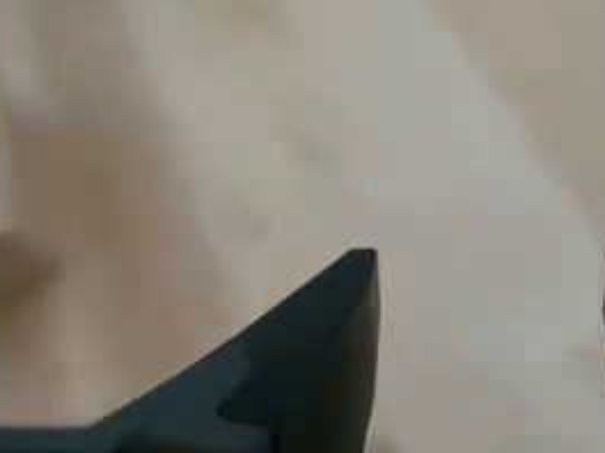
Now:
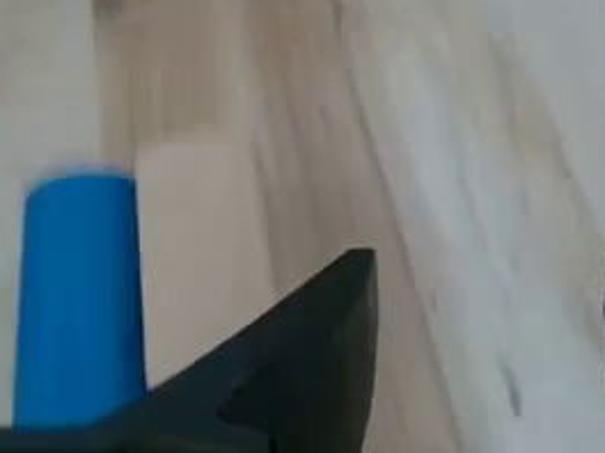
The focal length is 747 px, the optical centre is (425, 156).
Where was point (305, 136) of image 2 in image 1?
[71, 75]
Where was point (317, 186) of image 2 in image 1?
[81, 110]
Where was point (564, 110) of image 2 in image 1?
out of view
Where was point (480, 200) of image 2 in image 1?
[216, 80]
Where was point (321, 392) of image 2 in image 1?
on the gripper
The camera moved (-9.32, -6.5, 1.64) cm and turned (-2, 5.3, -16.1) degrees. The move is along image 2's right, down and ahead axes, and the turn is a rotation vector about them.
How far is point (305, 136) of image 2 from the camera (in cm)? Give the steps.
In image 1: (71, 75)
Lens distortion: small
With the camera's turn undone = (71, 75) rotated by (2, -5.3, 16.1) degrees = (23, -66)
Parallax in x = 23 - 305 = -282 px
Pixels from centre = 23 - 425 = -402 px
Depth = (focal length * move right - pixels from centre * move ahead) / parallax = (747 * (-9.32) - (-402) * 1.64) / (-282) = (-6962.04 - (-659.28)) / (-282) = -6302.76 / (-282) = 22.4 cm
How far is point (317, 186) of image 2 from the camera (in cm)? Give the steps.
In image 1: (81, 110)
Lens distortion: small
With the camera's turn undone = (81, 110) rotated by (2, -5.3, 16.1) degrees = (24, -27)
Parallax in x = 24 - 317 = -293 px
Pixels from centre = 24 - 425 = -401 px
Depth = (focal length * move right - pixels from centre * move ahead) / parallax = (747 * (-9.32) - (-401) * 1.64) / (-293) = (-6962.04 - (-657.64)) / (-293) = -6304.4 / (-293) = 21.5 cm
